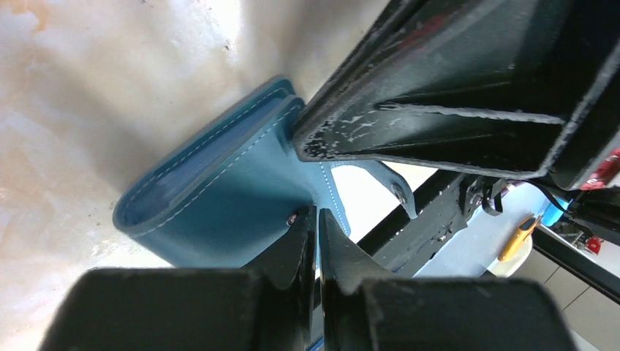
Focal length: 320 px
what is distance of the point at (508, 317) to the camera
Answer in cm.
3.0 cm
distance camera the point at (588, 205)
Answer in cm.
27.3 cm
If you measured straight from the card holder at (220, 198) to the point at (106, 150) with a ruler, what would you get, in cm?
3.7 cm
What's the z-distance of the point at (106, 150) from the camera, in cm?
9.4 cm
